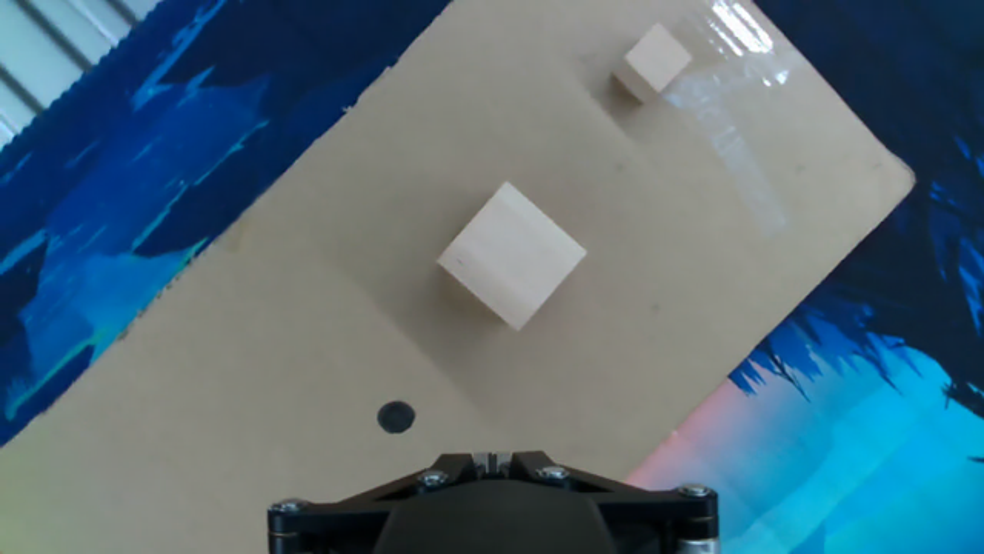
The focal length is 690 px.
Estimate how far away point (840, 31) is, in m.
0.46
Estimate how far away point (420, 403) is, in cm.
44.1
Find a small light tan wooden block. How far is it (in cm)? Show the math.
Location: (514, 254)
Edge pixels: (472, 221), (552, 291)
Size in the image = sqrt((552 - 472)^2 + (291 - 221)^2) = 106 px
Actual size ≈ 5.9 cm
Depth = focal length * actual size / size in the image = 690 * 5.9 / 106 = 38.4 cm
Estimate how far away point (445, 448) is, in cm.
44.4
